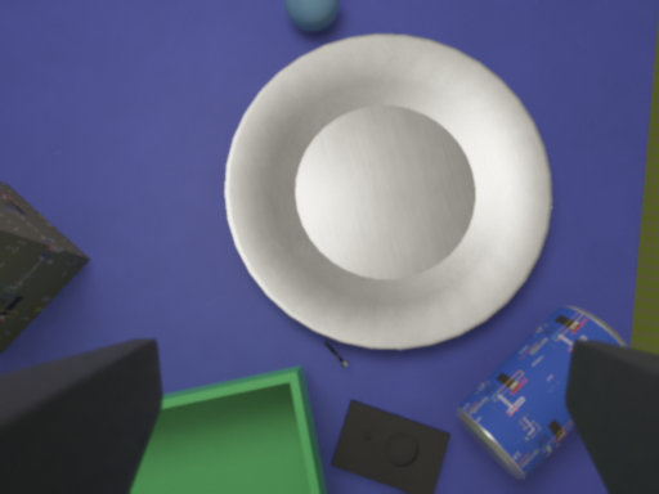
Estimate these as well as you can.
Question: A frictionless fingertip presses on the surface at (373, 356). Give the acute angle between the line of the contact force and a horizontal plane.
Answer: 90°.

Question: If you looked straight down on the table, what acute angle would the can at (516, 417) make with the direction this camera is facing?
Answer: 47°.

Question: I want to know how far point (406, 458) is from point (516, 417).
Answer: 10.1 cm.

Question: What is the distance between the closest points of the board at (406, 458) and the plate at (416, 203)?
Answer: 4.6 cm.

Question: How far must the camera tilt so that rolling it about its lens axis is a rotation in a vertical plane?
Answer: 80°.

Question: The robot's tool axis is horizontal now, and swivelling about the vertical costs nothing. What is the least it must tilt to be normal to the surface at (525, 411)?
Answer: 75°.

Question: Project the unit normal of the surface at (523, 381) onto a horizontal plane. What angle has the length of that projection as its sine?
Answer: 41°.

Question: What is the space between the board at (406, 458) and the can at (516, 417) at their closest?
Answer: 1.2 cm.

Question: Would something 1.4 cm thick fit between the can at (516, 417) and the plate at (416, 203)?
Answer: Yep.

